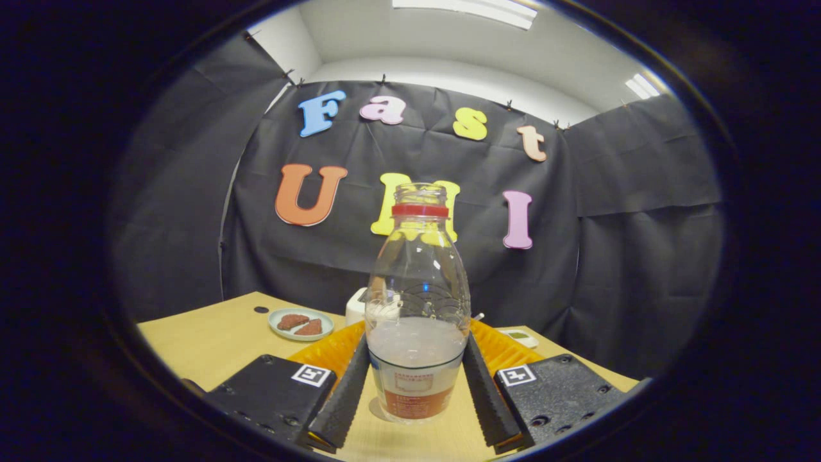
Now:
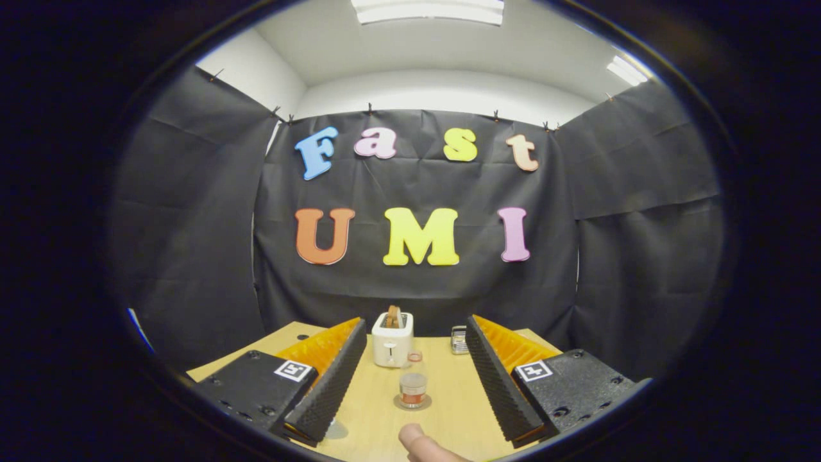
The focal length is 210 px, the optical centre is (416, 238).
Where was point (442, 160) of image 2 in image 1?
[450, 134]
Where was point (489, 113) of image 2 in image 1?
[503, 102]
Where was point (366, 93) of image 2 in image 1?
[381, 71]
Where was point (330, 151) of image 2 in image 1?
[333, 112]
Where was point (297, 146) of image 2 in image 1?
[301, 105]
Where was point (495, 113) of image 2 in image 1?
[508, 102]
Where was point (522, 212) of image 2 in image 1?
[528, 198]
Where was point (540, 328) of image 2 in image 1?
[537, 325]
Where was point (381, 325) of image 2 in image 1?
[359, 299]
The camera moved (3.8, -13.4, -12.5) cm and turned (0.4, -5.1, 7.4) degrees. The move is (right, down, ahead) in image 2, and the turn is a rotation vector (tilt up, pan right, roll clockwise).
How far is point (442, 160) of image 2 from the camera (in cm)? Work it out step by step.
Same point in image 1: (450, 134)
Lens distortion: too large to triangulate
Depth ≈ 102.8 cm
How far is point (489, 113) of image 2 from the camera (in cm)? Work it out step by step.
Same point in image 1: (503, 102)
Lens distortion: too large to triangulate
Depth ≈ 109.9 cm
